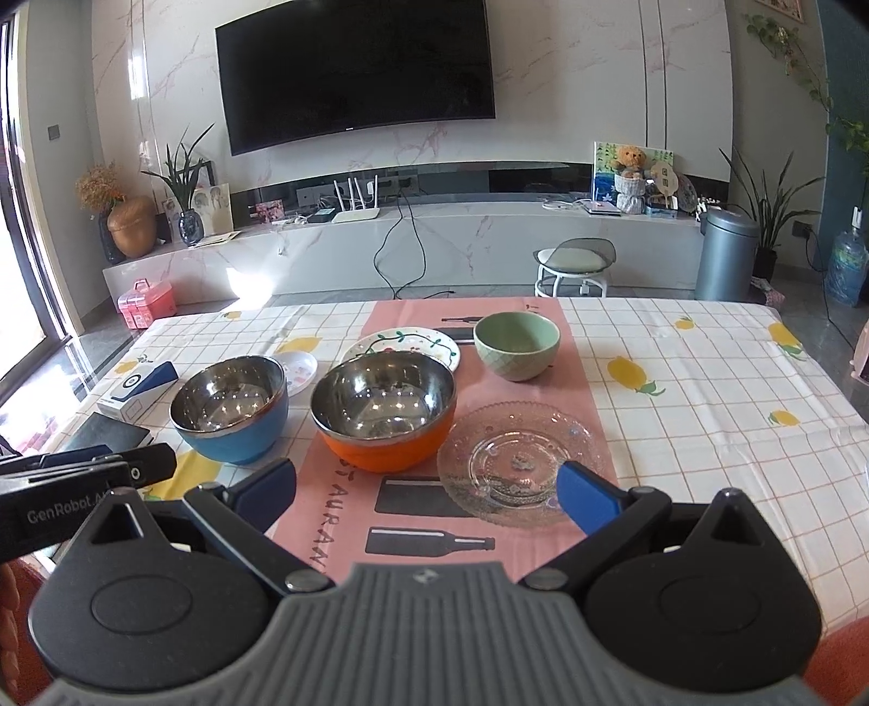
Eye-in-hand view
The stool at x=580, y=258 lies, in relation to the pink placemat at x=330, y=521, on the right side of it in the image.
Moving the stool at x=580, y=258 over to the metal bowl at x=231, y=410 requires a horizontal shift in the frame to the left.
If the stool at x=580, y=258 were picked up and set down at the black notebook at x=101, y=430, it would have traveled across the image to the left.
the on-screen vertical direction for getting the pink placemat at x=330, y=521 to the metal bowl at x=231, y=410 is up
In this shot, the vertical image direction of the pink placemat at x=330, y=521 with respect to the pale green bowl at x=517, y=334 is down.
